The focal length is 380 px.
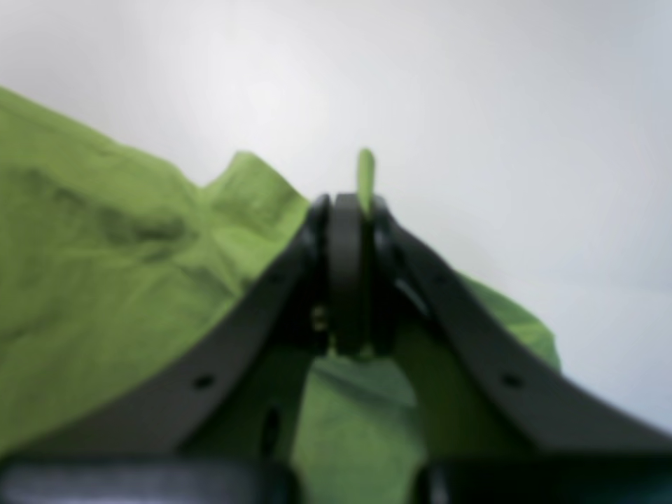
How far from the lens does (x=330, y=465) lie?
16.8cm

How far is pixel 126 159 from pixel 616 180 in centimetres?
24.2

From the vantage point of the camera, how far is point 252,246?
0.583ft

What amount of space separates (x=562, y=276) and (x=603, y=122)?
0.07 metres

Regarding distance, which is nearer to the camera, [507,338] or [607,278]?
[507,338]

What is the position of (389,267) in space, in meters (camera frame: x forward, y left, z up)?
(0.092, -0.013, -0.004)

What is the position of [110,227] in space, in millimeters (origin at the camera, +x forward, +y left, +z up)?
(203, 114, 13)

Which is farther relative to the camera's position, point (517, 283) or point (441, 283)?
point (517, 283)

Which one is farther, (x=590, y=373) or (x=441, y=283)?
(x=590, y=373)

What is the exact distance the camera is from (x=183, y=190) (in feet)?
0.66

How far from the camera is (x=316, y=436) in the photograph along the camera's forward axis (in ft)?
0.56

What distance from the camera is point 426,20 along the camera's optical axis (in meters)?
0.19

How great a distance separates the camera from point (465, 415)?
62 mm

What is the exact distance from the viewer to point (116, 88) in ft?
0.70

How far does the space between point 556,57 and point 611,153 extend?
53mm

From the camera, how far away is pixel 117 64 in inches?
8.42

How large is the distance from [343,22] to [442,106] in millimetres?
67

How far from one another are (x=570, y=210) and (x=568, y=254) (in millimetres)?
21

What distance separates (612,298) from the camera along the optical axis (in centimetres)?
16.6

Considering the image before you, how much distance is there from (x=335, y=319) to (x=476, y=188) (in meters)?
0.12

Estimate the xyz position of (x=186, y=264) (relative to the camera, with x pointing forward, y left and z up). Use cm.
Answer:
(19.5, 7.3, -0.6)
